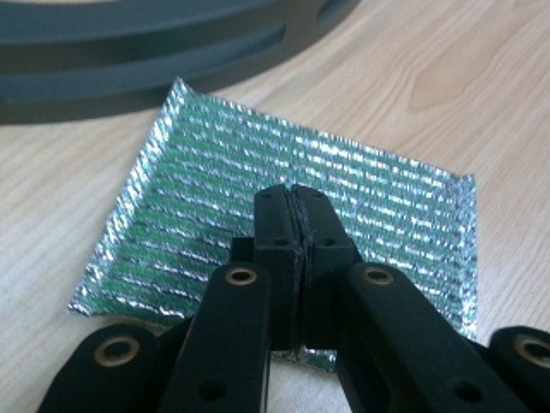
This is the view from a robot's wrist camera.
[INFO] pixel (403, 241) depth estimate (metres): 0.150
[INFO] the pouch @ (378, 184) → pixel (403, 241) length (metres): 0.024
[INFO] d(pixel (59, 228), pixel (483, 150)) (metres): 0.186
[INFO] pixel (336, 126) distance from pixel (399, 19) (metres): 0.088
